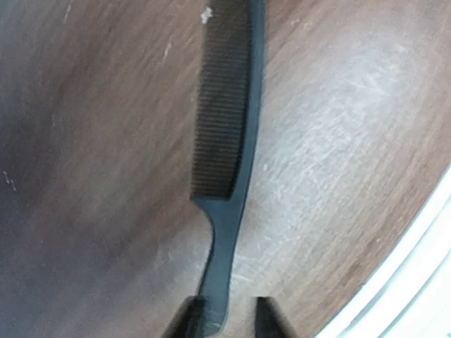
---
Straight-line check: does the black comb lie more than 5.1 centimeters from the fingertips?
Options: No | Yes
Yes

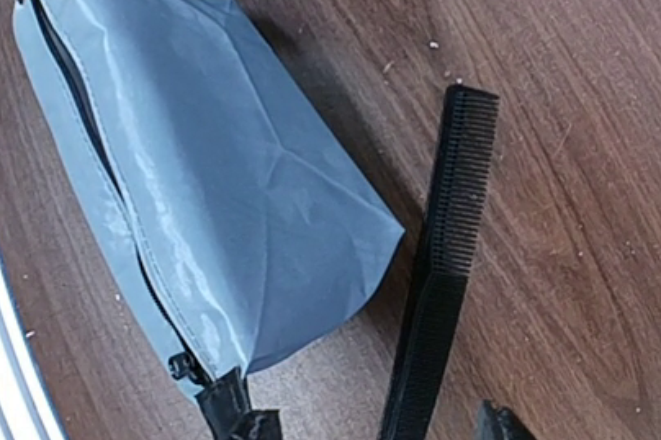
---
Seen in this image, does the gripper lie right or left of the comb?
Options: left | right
left

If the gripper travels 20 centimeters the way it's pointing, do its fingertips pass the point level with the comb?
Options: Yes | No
Yes

